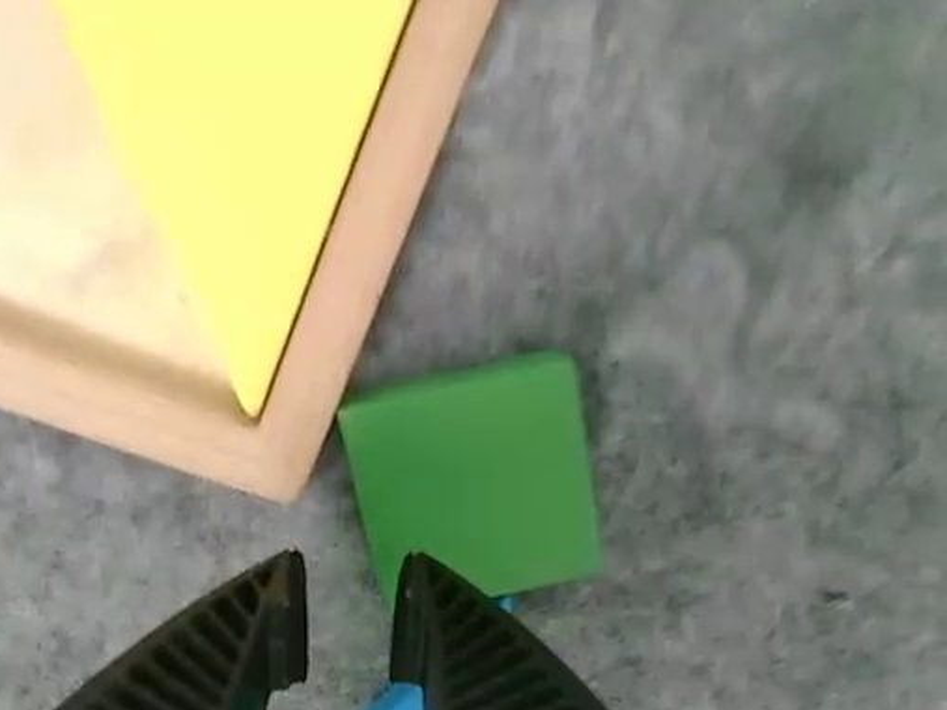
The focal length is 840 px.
Q1. What would you say the width of the green square is, in cm? Tell me briefly.
A1. The green square: about 3.6cm.

Q2. Give me the range from the camera to the green square. Measure in cm. Tell me briefly.
A2. Maybe 12.7cm.

